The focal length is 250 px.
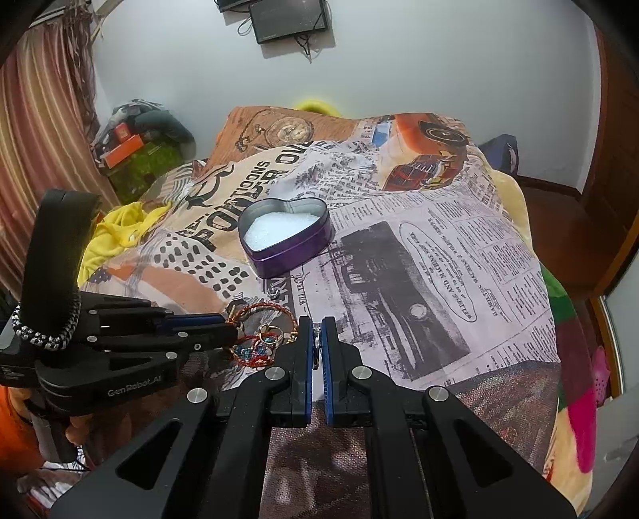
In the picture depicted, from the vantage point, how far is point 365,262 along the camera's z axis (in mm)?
222

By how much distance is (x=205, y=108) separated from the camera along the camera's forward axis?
1.303 m

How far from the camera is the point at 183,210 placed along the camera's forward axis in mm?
335

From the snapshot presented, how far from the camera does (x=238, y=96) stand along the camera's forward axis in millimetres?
1230

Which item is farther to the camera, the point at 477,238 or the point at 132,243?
the point at 132,243

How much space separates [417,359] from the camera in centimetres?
14.0

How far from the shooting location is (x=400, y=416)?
0.056 m

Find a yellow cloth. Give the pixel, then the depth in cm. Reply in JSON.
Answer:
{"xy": [116, 236], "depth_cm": 51.1}

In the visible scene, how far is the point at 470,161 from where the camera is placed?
383mm

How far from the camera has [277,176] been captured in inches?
14.50

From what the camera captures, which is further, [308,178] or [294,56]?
[294,56]

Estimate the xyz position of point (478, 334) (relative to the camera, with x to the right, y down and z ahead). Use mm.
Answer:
(121, 51, 143)

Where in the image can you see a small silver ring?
(316,339)

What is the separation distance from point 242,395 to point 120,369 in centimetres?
8.6

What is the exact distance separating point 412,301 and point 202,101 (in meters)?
1.752

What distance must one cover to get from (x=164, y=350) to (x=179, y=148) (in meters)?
1.897

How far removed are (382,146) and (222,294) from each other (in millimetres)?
487

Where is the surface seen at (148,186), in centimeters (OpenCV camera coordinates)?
(-90.6, -43.2, 110.4)
